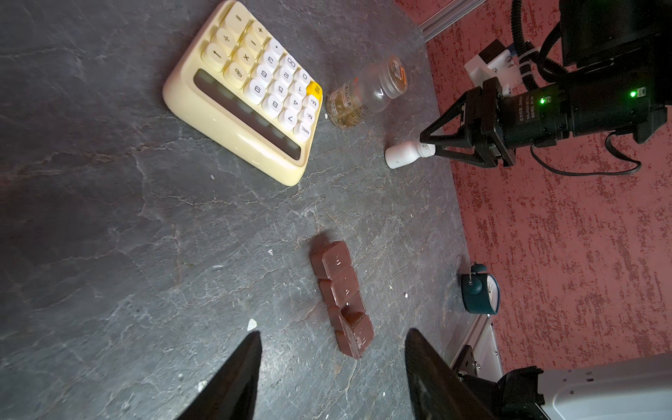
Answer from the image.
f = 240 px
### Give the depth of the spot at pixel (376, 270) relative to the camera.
33.7 centimetres

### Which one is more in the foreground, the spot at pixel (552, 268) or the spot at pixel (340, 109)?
The spot at pixel (340, 109)

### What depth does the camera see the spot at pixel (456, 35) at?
64.2 centimetres

